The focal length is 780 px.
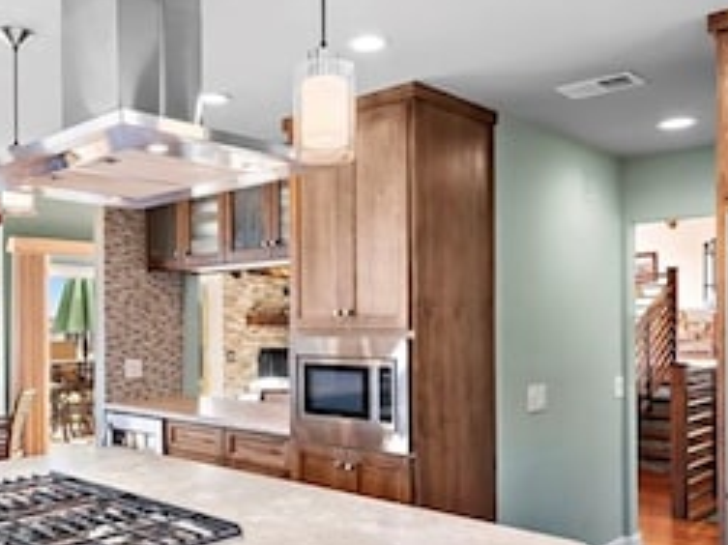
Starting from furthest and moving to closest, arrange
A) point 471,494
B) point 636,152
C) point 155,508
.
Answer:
point 636,152, point 471,494, point 155,508

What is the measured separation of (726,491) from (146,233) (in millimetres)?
3950

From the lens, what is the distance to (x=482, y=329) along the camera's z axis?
12.6 ft

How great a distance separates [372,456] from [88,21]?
7.26 ft

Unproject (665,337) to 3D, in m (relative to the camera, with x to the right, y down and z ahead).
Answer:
(2.88, 0.67, 8.12)

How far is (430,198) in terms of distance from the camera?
3.55 metres

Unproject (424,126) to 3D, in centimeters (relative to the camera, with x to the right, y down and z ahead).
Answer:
(24, -63, 355)

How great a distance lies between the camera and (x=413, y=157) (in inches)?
137

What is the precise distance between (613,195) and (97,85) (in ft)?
12.4

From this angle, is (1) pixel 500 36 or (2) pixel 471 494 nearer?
(1) pixel 500 36

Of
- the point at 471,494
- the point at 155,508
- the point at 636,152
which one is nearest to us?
the point at 155,508

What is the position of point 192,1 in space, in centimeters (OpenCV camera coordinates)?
(-48, -73, 214)

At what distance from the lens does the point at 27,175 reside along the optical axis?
203 centimetres

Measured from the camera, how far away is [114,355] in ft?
16.7

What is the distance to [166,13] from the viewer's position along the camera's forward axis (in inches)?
81.3

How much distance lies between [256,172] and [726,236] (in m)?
1.54

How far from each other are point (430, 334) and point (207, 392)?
10.5 feet

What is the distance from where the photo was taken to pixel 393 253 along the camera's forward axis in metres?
3.49

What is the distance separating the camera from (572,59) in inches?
128

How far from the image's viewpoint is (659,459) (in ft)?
24.8

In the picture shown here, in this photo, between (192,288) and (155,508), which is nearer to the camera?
(155,508)

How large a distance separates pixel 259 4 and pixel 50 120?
1.81 meters

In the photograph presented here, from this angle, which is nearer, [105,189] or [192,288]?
[105,189]
